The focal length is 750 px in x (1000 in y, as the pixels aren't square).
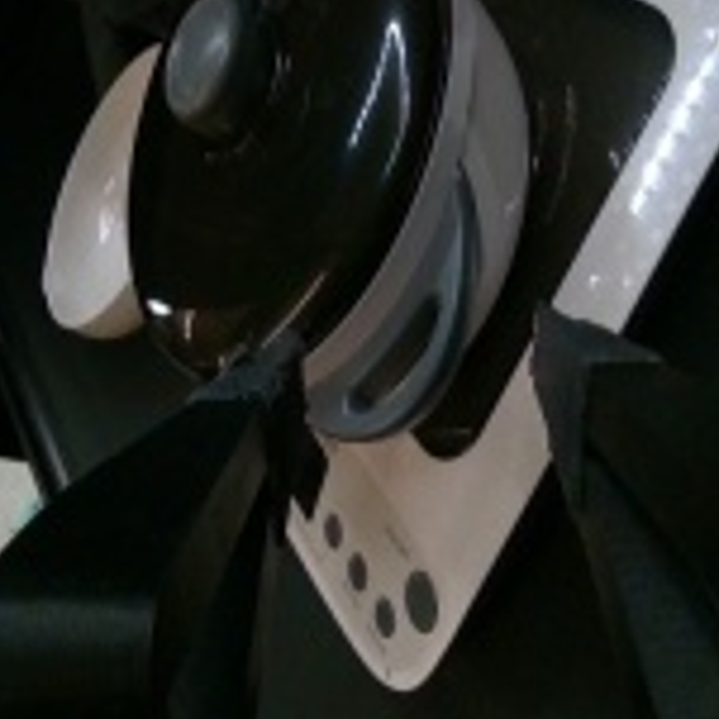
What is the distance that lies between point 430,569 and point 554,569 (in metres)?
0.04

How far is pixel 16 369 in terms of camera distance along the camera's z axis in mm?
514

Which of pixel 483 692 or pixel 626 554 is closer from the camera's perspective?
pixel 626 554

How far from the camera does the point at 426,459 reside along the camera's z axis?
0.759 feet

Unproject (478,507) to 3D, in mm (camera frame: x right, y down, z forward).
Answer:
(34, 31, 216)

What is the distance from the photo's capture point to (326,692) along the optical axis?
276 mm

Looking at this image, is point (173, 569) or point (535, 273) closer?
point (173, 569)

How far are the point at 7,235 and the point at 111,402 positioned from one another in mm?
240

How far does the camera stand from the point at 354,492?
0.25 metres

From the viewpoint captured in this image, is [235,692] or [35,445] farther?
[35,445]

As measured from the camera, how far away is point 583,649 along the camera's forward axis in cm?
21.8

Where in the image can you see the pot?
[326,111]

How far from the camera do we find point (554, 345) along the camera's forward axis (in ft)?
0.43

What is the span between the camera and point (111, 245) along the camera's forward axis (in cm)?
41.8

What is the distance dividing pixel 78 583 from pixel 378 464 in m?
0.17

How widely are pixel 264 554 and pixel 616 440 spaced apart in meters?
0.06

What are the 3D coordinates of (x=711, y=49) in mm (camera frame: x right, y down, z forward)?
(95, -63, 195)

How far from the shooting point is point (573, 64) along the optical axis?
223 millimetres
